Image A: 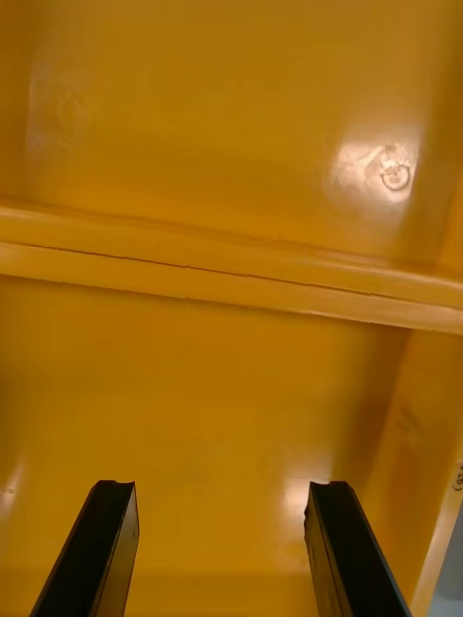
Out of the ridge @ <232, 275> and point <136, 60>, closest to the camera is the ridge @ <232, 275>.
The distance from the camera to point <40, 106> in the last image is 22 cm.
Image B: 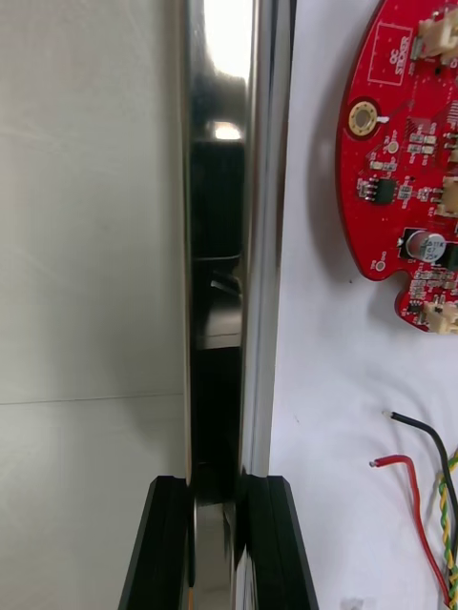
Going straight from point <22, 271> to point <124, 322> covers 3 cm.
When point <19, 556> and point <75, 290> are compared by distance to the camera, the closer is point <75, 290>.
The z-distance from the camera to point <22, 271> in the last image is 9 cm.
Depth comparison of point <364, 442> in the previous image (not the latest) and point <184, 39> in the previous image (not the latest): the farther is point <364, 442> in the previous image (not the latest).
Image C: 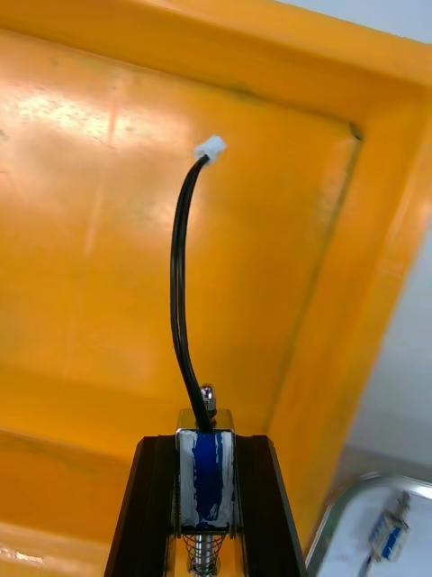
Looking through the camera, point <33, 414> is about 26 cm away.
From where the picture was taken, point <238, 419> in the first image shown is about 28 cm away.
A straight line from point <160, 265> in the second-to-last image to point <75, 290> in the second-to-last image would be 2 cm long.
